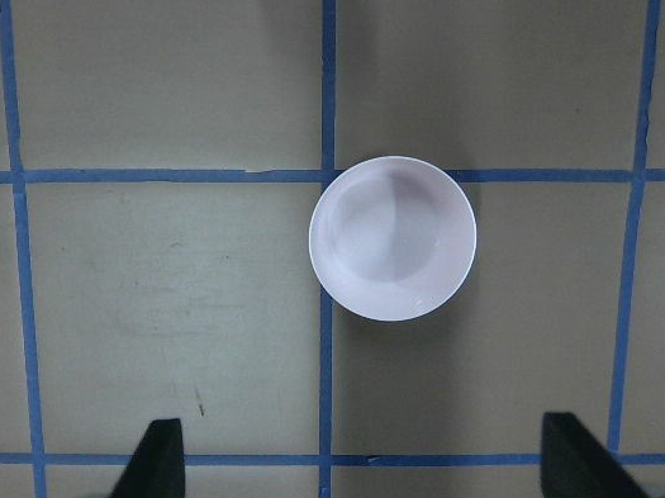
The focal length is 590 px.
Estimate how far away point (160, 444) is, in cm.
12.5
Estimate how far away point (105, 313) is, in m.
0.476
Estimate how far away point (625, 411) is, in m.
0.497
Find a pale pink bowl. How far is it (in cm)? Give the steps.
Pixel: (392, 238)
Endpoints: (309, 238), (478, 238)
Size in the image = 478 - 309 = 169 px
Physical size ≈ 12.1 cm
Depth = focal length · physical size / size in the image = 590 · 12.1 / 169 = 42.2 cm
